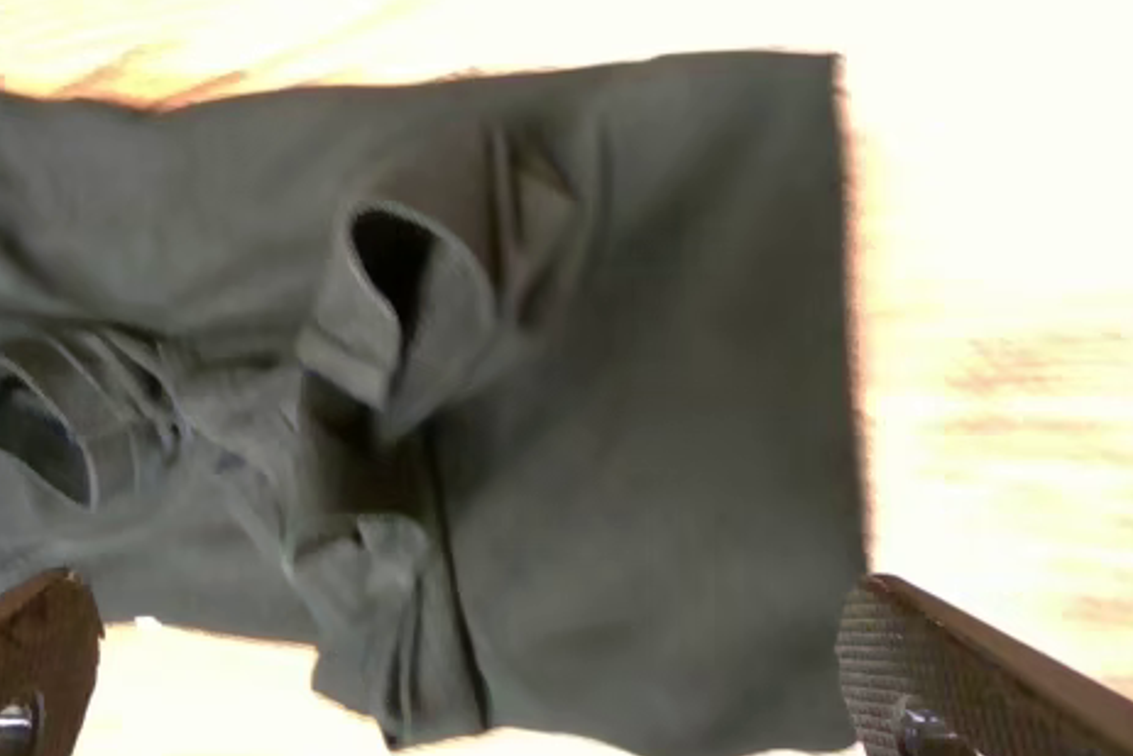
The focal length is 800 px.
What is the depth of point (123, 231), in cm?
27.7
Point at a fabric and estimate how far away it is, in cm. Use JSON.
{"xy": [363, 363], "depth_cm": 19.0}
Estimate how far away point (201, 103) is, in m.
0.258
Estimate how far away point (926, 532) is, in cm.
20.9
